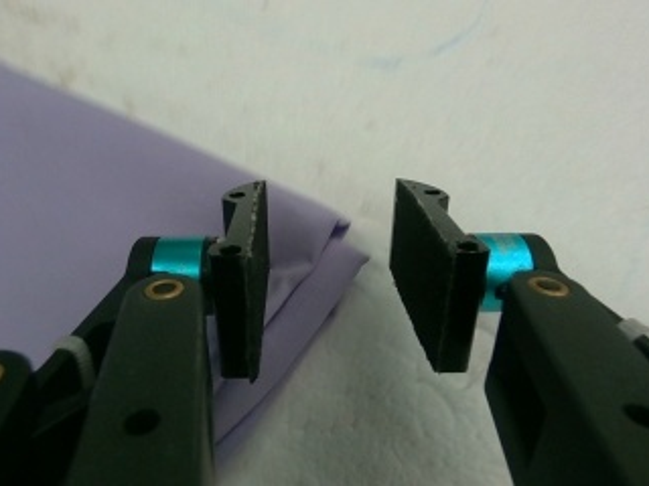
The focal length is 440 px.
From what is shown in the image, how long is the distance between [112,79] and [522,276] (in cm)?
15.4

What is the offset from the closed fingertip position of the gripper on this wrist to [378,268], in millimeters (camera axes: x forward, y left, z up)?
(6, -13, 0)

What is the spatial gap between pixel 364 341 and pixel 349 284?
0.014m

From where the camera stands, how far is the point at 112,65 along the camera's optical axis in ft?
0.531

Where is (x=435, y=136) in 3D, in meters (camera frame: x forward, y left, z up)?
(0.139, -0.034, 0.033)

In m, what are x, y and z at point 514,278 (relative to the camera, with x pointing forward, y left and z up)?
(0.074, -0.031, -0.006)

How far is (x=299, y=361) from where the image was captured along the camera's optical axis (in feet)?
0.356

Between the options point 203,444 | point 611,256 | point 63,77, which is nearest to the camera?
point 203,444

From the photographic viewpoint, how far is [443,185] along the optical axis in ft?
0.429

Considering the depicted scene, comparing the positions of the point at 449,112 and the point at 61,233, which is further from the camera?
the point at 449,112

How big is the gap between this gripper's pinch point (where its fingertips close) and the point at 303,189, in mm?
31

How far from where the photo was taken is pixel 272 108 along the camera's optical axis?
0.147 m

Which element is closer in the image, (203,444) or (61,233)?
(203,444)

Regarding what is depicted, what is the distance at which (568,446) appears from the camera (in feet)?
0.177

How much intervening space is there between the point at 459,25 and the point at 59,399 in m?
0.168

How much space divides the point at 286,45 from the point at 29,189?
10.1cm

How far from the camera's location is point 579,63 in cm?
15.0

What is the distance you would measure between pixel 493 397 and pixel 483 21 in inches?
5.52

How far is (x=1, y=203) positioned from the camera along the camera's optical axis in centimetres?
12.7

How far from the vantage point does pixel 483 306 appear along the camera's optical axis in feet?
0.270

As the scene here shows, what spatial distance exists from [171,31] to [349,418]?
6.14 inches

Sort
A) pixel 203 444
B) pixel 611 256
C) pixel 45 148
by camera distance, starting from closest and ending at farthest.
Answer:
pixel 203 444
pixel 611 256
pixel 45 148

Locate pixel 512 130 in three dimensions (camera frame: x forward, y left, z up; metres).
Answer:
(0.139, -0.057, 0.035)

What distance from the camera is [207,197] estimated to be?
0.408 feet

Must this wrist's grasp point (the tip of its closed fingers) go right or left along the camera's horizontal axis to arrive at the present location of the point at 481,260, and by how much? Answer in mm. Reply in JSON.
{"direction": "right", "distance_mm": 25}

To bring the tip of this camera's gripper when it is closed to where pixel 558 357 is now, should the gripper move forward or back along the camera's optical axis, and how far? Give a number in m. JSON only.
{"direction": "back", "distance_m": 0.054}

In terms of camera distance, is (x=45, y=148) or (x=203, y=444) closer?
(x=203, y=444)
